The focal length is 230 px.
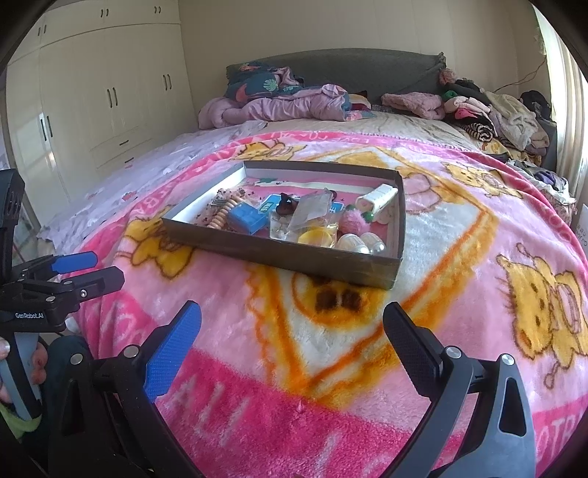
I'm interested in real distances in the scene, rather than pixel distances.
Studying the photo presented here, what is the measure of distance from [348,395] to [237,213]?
23.3 cm

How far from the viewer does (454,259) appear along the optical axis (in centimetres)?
20.5

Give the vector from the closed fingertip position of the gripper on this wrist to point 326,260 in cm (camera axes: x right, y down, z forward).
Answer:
(3.0, -2.0, 7.4)

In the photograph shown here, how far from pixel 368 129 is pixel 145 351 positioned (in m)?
1.08

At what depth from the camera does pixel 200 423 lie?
124 millimetres

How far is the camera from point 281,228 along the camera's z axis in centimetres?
26.2

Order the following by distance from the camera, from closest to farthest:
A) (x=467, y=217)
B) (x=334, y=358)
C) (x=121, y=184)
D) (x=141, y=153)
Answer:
(x=334, y=358) < (x=467, y=217) < (x=121, y=184) < (x=141, y=153)

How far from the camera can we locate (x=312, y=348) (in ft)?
0.56

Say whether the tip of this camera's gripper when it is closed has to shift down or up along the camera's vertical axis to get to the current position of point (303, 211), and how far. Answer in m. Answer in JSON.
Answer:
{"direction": "up", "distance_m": 0.070}

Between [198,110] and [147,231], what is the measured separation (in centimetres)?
293.2

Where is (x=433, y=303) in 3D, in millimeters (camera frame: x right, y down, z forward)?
(130, 57, 173)

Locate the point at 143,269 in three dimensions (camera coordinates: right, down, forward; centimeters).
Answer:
(-20.4, 3.9, 26.0)

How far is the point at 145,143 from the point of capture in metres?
1.94

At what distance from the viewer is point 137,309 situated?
211 millimetres

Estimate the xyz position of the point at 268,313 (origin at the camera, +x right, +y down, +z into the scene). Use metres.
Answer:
(-0.022, 0.067, 0.200)

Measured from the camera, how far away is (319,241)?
0.742 feet

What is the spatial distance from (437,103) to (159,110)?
109.56 inches

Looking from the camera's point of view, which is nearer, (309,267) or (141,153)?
(309,267)

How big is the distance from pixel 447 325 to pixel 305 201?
209mm

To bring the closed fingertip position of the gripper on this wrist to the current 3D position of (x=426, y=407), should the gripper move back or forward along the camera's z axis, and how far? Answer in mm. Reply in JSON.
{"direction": "back", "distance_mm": 21}

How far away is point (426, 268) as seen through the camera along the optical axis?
0.678ft

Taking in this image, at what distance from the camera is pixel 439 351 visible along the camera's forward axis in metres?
0.06

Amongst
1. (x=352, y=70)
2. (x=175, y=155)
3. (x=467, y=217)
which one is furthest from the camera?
(x=352, y=70)

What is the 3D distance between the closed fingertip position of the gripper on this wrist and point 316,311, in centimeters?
7.5

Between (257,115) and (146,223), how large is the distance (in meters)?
1.24

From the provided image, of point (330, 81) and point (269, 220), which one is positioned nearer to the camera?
point (269, 220)

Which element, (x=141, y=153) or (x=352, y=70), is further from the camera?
(x=141, y=153)
